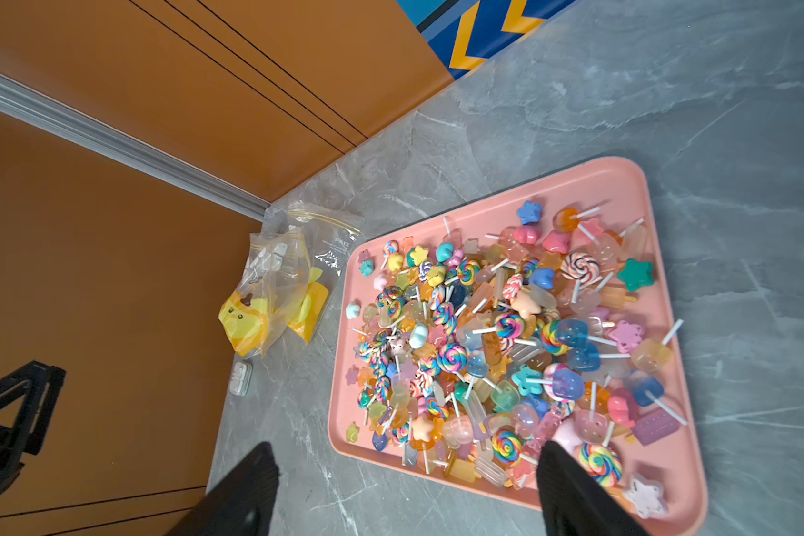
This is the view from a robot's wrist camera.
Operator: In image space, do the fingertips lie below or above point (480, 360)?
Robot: below
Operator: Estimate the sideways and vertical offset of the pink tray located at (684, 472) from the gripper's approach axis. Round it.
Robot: right: 18 cm, down: 11 cm
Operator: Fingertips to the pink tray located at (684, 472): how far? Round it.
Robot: 22 cm
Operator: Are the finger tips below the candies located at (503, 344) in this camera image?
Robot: yes
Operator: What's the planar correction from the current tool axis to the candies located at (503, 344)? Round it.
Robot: right: 8 cm, down: 8 cm
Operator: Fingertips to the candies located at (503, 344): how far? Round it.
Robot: 20 cm
